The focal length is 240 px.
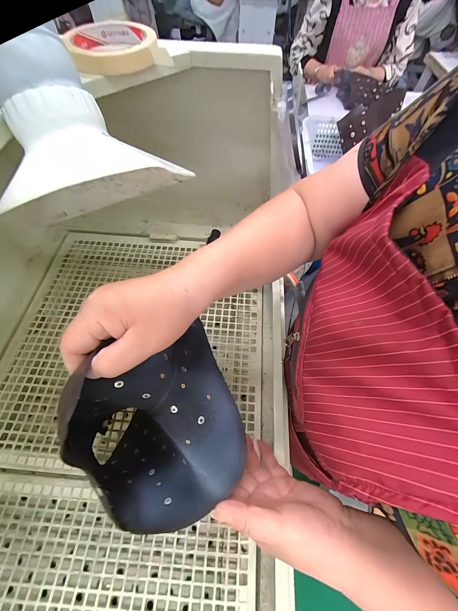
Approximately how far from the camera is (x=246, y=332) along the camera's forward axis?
435mm

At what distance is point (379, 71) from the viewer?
1.021 m

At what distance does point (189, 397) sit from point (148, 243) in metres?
0.396

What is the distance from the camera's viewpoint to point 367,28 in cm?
91.3

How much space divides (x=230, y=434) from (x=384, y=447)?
12.9 centimetres

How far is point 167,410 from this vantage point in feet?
0.743

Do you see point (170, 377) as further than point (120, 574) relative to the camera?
No

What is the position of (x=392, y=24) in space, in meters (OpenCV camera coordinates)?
(0.627, -1.077, 0.915)

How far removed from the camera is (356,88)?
86.6 centimetres

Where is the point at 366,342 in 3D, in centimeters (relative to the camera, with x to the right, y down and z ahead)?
(10.6, 2.8, 18.3)

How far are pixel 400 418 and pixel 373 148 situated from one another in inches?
8.56

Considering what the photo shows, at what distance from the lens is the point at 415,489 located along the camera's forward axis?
5.25 inches

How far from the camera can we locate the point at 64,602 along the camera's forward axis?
273 millimetres

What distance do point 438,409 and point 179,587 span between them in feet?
1.178

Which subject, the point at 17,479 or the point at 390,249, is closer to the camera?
the point at 390,249

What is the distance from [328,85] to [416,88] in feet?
2.386

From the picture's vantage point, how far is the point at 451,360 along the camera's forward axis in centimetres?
13.5

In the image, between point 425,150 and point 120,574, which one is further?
point 120,574

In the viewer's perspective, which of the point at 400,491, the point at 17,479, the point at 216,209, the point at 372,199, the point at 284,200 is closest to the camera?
the point at 400,491

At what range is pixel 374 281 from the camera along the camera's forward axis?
0.189 metres

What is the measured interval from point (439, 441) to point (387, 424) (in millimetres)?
28

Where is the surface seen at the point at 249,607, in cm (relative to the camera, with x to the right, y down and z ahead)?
(2.4, 35.1, 27.6)

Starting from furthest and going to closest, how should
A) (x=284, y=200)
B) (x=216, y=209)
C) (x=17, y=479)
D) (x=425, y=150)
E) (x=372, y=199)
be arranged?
(x=216, y=209) > (x=17, y=479) > (x=284, y=200) > (x=372, y=199) > (x=425, y=150)
